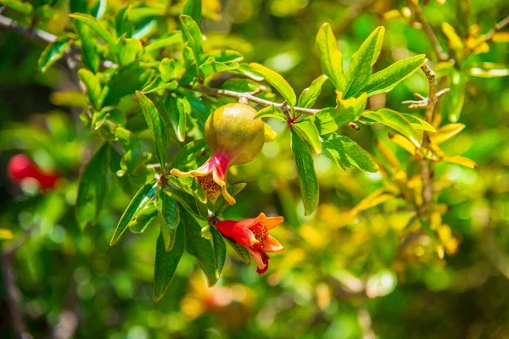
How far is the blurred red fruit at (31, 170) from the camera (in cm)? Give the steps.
Opposite edges: (9, 159), (53, 187)
Real span ~ 4.2 cm
Span in pixels = sqrt((53 - 9)**2 + (187 - 159)**2) = 52 px
Focal length ~ 1310 px
Depth = focal length * real span / span in pixels = 1310 * 4.2 / 52 = 105.8 cm
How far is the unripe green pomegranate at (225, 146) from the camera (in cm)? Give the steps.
Opposite edges: (254, 108), (201, 188)
Real span ~ 5.0 cm
Span in pixels = sqrt((254 - 201)**2 + (188 - 108)**2) = 96 px
Depth = focal length * real span / span in pixels = 1310 * 5.0 / 96 = 68.2 cm
